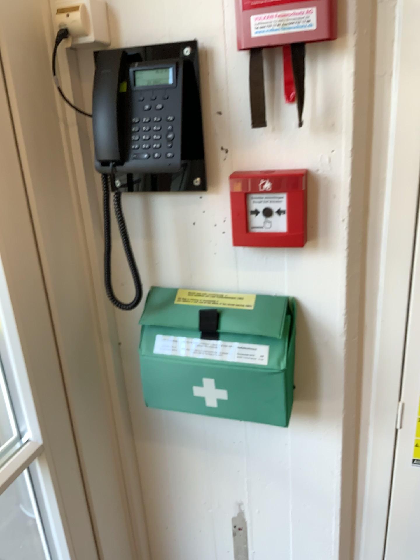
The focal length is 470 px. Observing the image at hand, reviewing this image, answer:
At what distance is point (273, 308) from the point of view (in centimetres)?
89

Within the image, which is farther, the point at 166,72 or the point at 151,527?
the point at 151,527

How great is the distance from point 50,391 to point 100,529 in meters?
0.42

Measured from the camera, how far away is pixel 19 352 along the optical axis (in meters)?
0.84

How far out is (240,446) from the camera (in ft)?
3.57

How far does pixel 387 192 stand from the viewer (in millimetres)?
844

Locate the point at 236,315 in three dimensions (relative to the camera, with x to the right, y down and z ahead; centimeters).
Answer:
(5, 8, 90)

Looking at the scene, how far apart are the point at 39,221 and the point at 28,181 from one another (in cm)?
7

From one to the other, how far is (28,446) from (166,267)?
1.44ft

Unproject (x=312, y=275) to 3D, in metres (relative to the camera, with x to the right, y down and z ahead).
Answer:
(0.20, 0.00, 0.89)

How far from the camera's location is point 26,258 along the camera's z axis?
0.83 meters

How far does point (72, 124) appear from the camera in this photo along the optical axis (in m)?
0.89

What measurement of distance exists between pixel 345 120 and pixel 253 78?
0.55ft

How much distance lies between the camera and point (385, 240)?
0.87m

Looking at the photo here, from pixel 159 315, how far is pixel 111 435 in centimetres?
37

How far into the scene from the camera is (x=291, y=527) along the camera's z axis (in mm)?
1138

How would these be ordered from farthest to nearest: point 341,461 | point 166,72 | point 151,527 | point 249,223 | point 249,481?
1. point 151,527
2. point 249,481
3. point 341,461
4. point 249,223
5. point 166,72

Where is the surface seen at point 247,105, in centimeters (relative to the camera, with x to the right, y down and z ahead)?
(7, -29, 82)

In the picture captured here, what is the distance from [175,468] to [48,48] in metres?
0.97

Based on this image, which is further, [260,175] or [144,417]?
[144,417]

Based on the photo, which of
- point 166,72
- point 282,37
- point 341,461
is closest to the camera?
point 282,37

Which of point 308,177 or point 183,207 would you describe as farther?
point 183,207

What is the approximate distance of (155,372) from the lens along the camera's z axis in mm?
954
